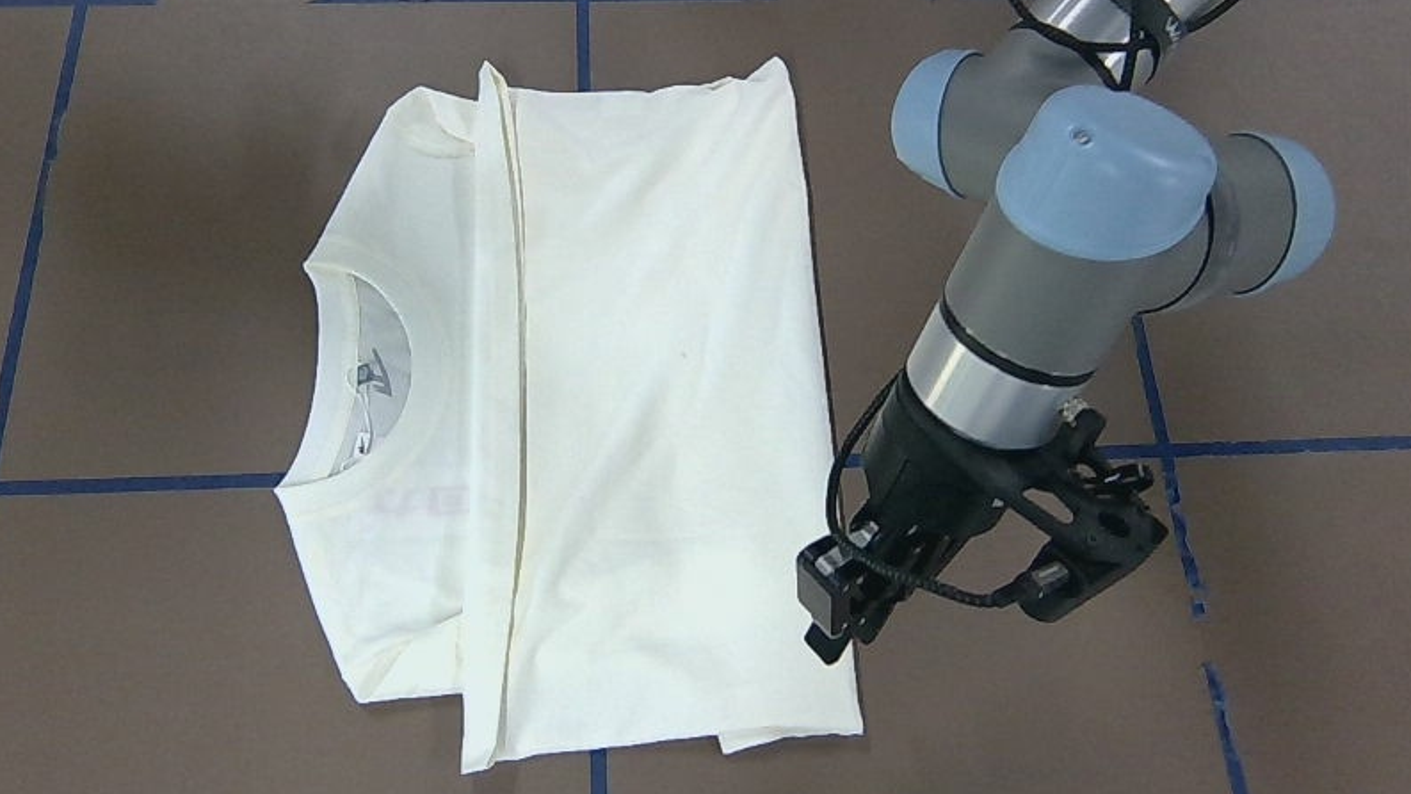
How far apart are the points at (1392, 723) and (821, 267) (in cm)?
47.4
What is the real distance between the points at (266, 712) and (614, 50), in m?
0.544
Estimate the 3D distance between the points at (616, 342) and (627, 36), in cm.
27.1
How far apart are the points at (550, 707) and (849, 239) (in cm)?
39.7
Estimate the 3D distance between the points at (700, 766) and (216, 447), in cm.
38.2
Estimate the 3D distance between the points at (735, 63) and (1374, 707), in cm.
63.3
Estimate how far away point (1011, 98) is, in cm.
64.7
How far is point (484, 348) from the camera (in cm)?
85.4
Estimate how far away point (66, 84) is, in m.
0.938
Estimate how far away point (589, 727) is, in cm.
75.6
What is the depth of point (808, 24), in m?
1.002
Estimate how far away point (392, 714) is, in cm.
75.9
